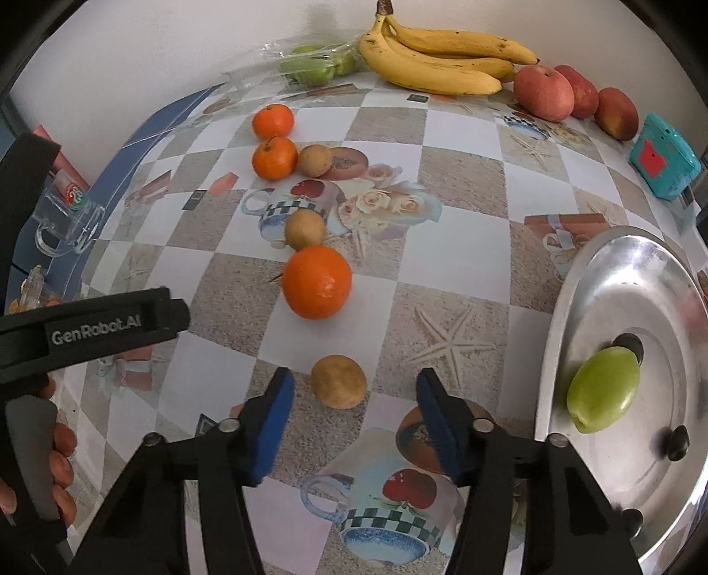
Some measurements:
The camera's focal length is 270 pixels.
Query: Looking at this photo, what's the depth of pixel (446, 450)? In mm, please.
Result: That's 75 millimeters.
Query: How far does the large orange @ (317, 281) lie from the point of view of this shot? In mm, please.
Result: The camera is 122 millimeters from the large orange @ (317, 281).
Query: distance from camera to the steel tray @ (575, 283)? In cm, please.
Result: Roughly 10.0 centimeters from the viewpoint.
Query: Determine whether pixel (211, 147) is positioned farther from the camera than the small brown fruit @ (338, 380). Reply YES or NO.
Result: YES
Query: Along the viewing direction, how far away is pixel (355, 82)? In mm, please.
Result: About 253 millimeters from the camera.
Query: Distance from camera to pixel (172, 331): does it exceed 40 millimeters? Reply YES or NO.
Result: YES
